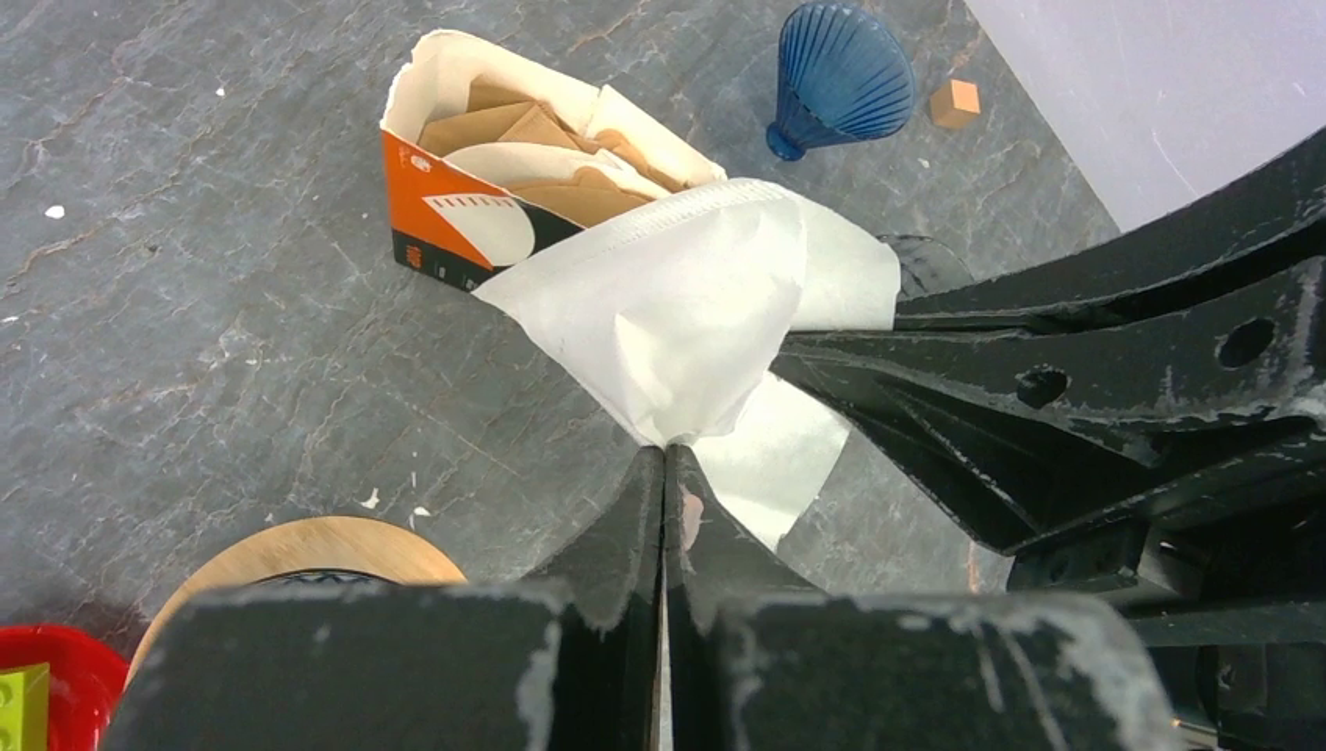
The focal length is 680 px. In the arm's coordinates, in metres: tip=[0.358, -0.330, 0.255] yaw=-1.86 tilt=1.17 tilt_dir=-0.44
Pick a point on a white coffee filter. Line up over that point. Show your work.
White coffee filter: at (688, 296)
Where the gripper would land: (527, 520)
Gap right in the image ≈ 0.002 m
Gap up in the image ≈ 0.035 m
Image right, in the arm's axes = (cos(yaw), sin(yaw)) = (cos(-1.86), sin(-1.86)) = (-0.285, -0.958)
Image up, in the arm's axes = (-sin(yaw), cos(yaw)) = (0.958, -0.285)
Move = gap right × image right + gap up × image up = 0.002 × (-0.285, -0.958) + 0.035 × (0.958, -0.285) = (0.033, -0.012) m
Goal = tip + move = (0.358, -0.330) + (0.033, -0.012) = (0.391, -0.342) m
Length of the move = √(0.033² + (-0.012)²) = 0.035 m
Lined up before moving (within 0.02 m)? 0.035 ≥ 0.02, so no
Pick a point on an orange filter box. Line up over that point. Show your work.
Orange filter box: at (410, 194)
Where the gripper would land: (527, 520)
Gap right in the image ≈ -0.069 m
Gap up in the image ≈ 0.134 m
Image right, in the arm's axes = (cos(yaw), sin(yaw)) = (cos(-1.86), sin(-1.86)) = (-0.285, -0.958)
Image up, in the arm's axes = (-sin(yaw), cos(yaw)) = (0.958, -0.285)
Move = gap right × image right + gap up × image up = -0.069 × (-0.285, -0.958) + 0.134 × (0.958, -0.285) = (0.148, 0.028) m
Goal = tip + move = (0.358, -0.330) + (0.148, 0.028) = (0.506, -0.302) m
Length of the move = √(0.148² + 0.028²) = 0.151 m
Lined up before moving (within 0.02 m)? 0.151 ≥ 0.02, so no
